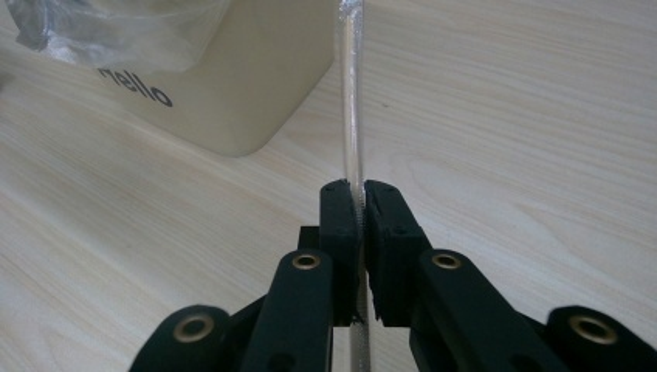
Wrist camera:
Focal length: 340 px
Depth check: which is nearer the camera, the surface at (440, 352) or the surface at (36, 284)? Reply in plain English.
The surface at (440, 352) and the surface at (36, 284) differ in depth, and the closer of them is the surface at (440, 352).
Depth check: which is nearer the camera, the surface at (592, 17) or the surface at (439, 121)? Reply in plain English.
The surface at (592, 17) and the surface at (439, 121) differ in depth, and the closer of them is the surface at (439, 121).
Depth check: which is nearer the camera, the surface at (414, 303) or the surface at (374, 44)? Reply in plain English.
The surface at (414, 303) and the surface at (374, 44) differ in depth, and the closer of them is the surface at (414, 303).
